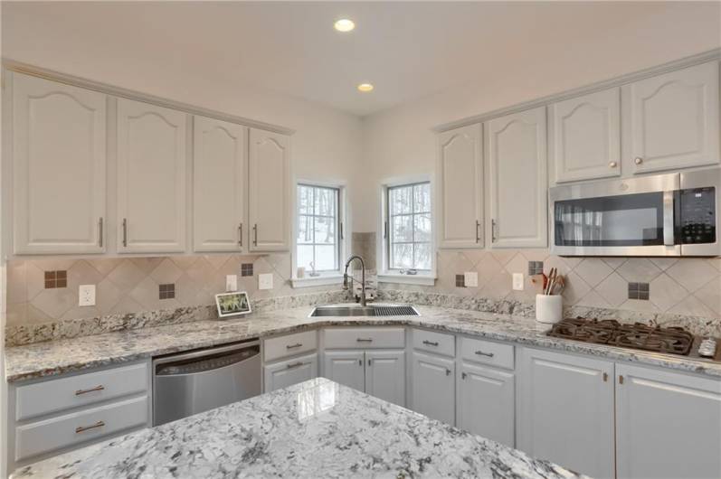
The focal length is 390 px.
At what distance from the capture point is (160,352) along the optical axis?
1962mm

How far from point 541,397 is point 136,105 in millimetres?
2721

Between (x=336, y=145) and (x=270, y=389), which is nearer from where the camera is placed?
(x=270, y=389)

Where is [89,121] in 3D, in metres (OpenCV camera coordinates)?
(-1.40, -0.61, 2.01)

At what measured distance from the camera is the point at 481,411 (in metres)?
2.33

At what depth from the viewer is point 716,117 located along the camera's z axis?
1816 mm

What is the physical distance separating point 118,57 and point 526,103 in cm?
253

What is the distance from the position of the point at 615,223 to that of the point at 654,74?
0.77 m

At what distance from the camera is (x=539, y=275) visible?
2.59 metres

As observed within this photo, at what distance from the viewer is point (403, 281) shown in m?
3.49

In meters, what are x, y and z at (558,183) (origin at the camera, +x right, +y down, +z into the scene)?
(1.19, -0.33, 2.34)

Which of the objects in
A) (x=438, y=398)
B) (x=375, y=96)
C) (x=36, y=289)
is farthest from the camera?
(x=375, y=96)

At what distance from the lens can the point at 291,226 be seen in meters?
3.13

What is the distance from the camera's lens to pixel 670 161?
1.93m

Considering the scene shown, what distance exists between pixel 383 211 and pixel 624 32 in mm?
2169

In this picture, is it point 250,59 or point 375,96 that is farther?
point 375,96

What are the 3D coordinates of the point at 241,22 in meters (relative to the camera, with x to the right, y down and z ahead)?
(-0.66, -1.21, 2.16)

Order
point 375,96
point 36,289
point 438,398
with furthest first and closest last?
point 375,96 > point 438,398 > point 36,289

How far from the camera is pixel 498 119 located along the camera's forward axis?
8.61 ft

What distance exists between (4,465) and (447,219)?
269 centimetres

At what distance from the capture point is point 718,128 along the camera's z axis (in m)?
1.81

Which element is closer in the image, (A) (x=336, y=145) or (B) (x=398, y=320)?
(B) (x=398, y=320)

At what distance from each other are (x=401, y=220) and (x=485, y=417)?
1.86 meters
